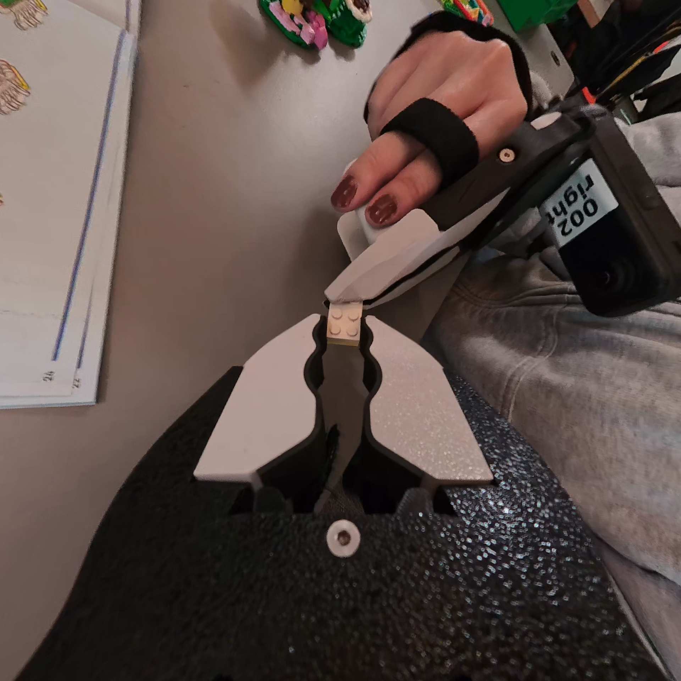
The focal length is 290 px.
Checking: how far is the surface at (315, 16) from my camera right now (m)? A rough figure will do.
That's 0.22 m.
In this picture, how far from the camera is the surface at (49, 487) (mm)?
That's 104 mm.
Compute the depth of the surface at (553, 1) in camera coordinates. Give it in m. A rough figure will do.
Estimated at 0.45 m.
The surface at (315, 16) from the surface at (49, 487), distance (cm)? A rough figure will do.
Around 34 cm, point to point.
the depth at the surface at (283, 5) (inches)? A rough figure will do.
About 8 in from the camera.
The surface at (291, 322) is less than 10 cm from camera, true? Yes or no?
no
